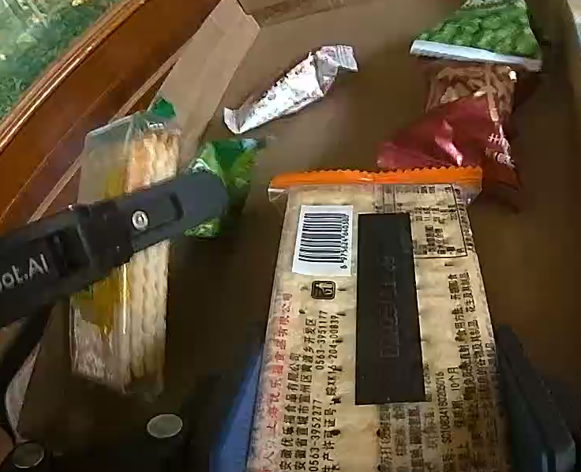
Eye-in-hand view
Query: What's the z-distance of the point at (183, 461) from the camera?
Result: 7.6 centimeters
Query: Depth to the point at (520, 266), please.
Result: 14.0 centimeters
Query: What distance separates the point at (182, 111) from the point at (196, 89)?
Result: 1.9 centimeters
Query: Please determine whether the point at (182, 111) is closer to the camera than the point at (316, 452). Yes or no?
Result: no
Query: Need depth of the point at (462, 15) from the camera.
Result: 18.6 centimeters
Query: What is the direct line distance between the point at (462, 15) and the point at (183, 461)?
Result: 19.7 centimeters
